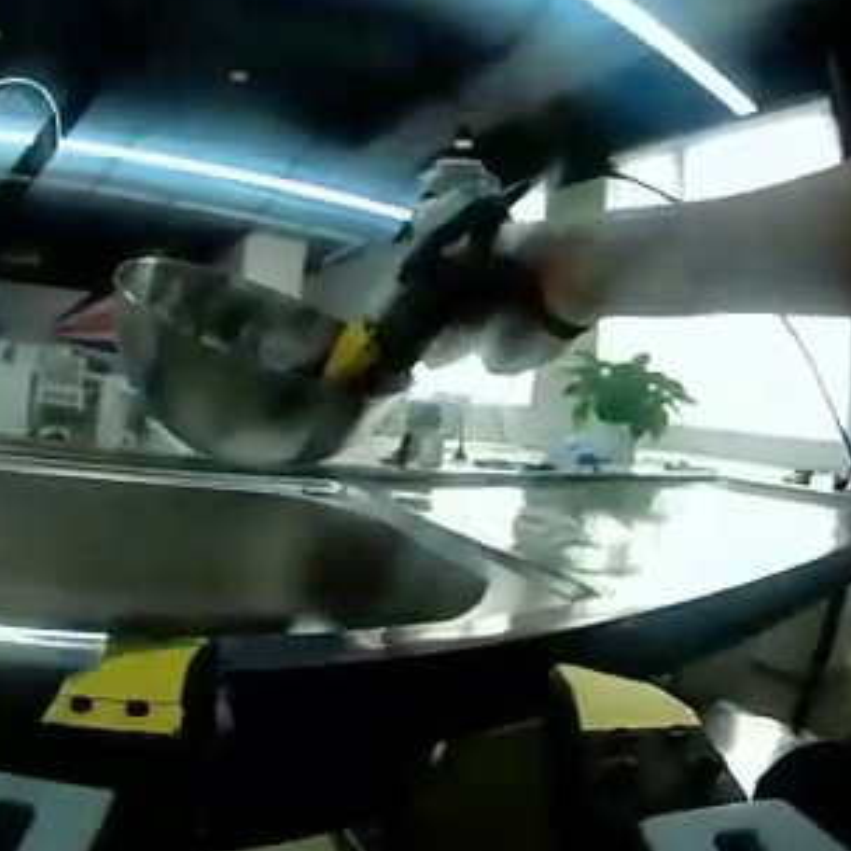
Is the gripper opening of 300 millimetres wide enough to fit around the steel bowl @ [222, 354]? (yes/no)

yes

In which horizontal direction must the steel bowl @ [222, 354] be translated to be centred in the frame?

right

